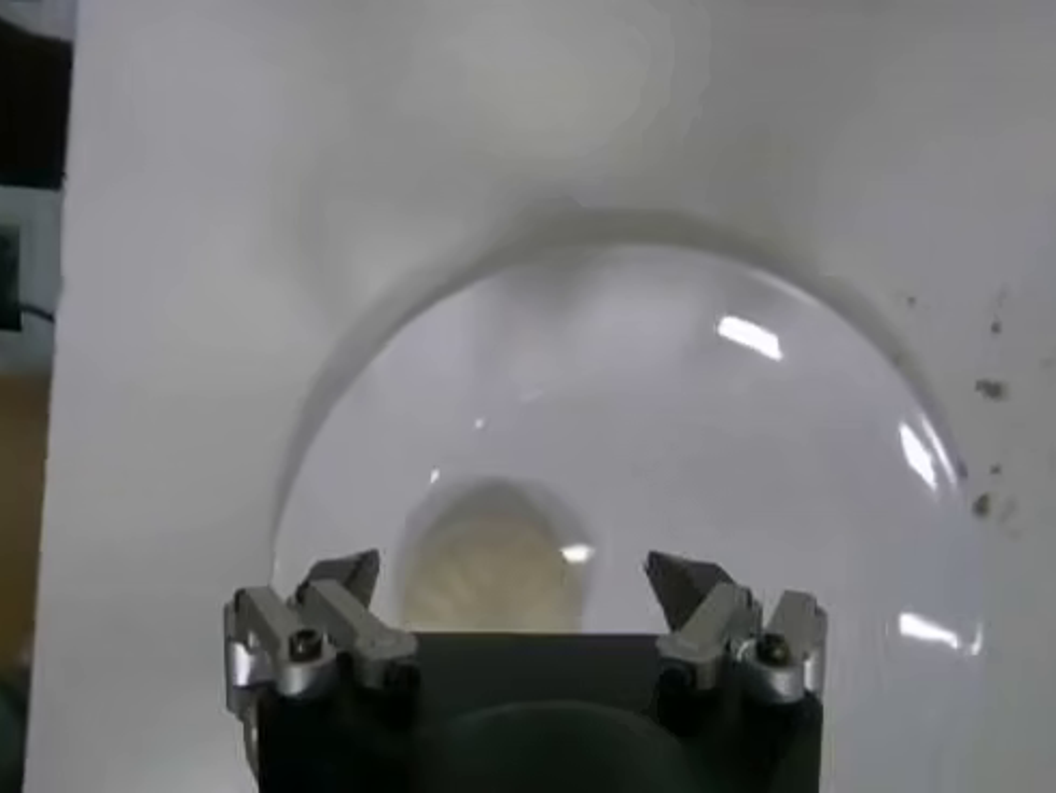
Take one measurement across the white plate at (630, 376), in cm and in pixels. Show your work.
Actual size ≈ 28.9 cm
Opposite edges: (364, 371), (978, 598)
Size in the image = √((978 - 364)² + (598 - 371)²) = 655 px
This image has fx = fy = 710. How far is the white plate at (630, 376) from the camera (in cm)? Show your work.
Depth = focal length · actual size / size in the image = 710 · 28.9 / 655 = 31.3 cm
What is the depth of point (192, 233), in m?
0.321
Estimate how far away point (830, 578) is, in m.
0.328
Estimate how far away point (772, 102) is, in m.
0.331
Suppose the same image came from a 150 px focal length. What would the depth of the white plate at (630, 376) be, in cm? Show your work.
Depth = focal length · actual size / size in the image = 150 · 28.9 / 655 = 6.6 cm
